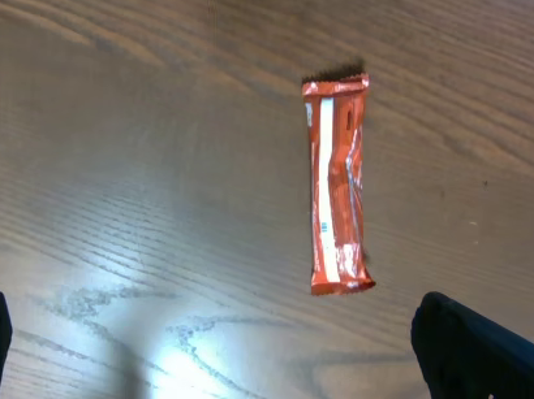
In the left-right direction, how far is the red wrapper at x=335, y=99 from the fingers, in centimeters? right: 10.1
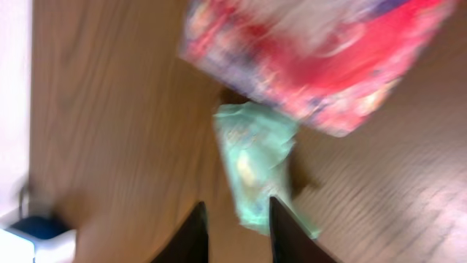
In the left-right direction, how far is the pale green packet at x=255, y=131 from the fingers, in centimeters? right: 1.8
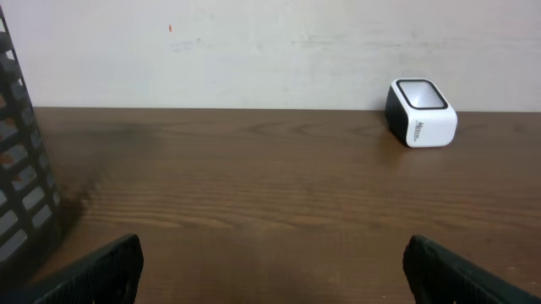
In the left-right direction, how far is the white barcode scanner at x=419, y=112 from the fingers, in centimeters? right: 24.3
